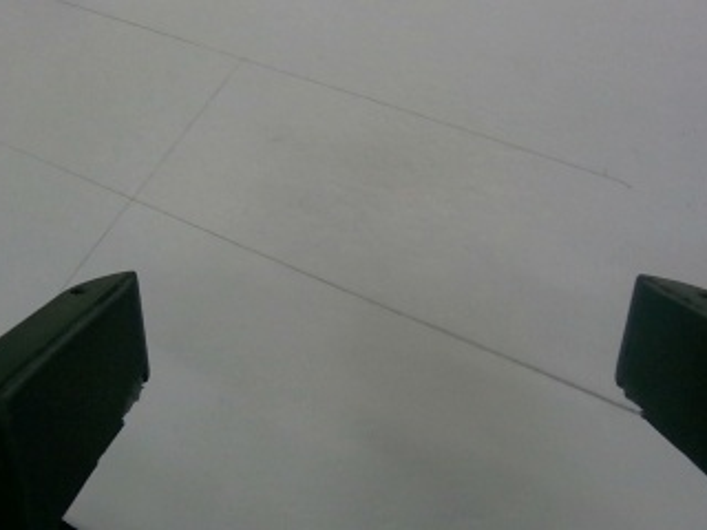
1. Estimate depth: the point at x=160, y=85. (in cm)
The point at x=160, y=85 lies at roughly 23.0 cm from the camera.
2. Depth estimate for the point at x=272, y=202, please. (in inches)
From the lens, the point at x=272, y=202 is about 7.9 in away.
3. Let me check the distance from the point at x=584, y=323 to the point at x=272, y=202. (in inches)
The estimated distance from the point at x=272, y=202 to the point at x=584, y=323 is 5.1 in.
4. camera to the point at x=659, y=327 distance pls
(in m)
From where the picture was taken, the point at x=659, y=327 is about 0.084 m away.
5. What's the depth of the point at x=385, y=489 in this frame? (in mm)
The distance between the lens and the point at x=385, y=489 is 152 mm.
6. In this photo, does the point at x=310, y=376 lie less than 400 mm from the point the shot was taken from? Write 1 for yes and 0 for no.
1
